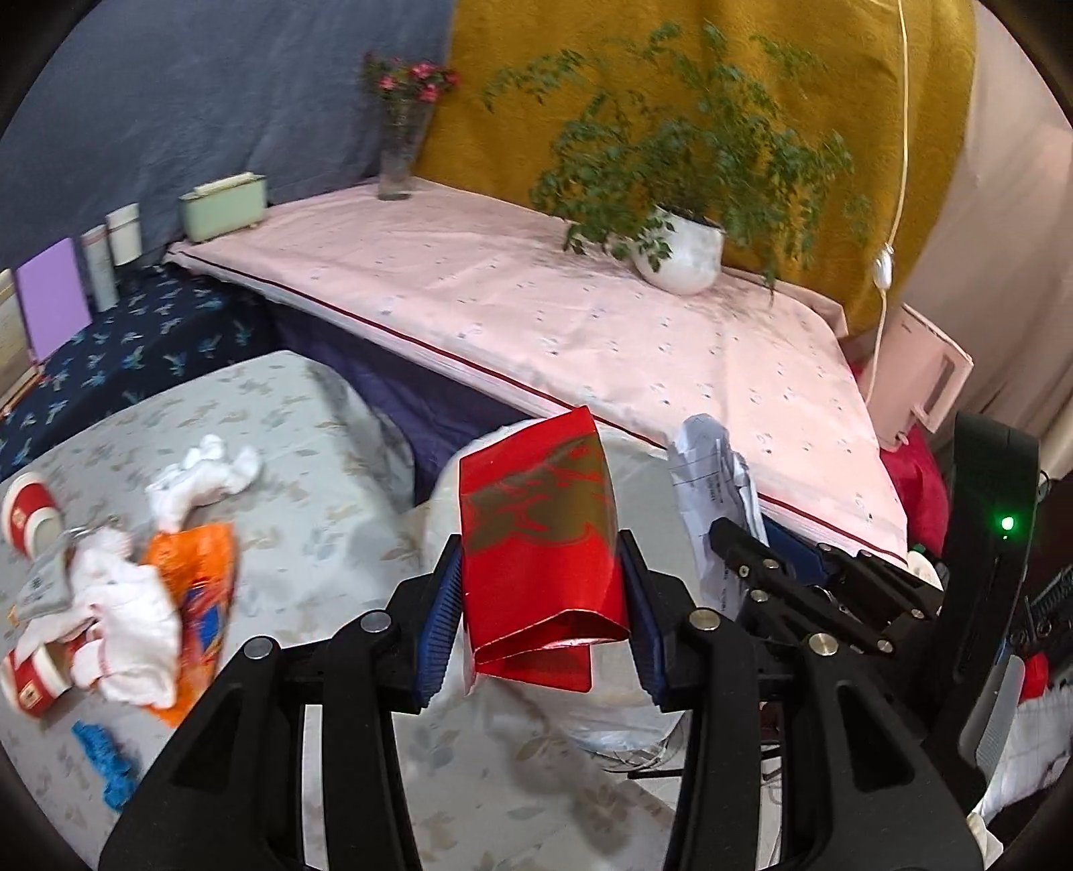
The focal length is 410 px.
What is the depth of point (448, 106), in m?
0.82
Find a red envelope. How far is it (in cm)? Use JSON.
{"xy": [542, 575], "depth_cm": 9.8}
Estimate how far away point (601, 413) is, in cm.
37.9
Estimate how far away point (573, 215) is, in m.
0.59
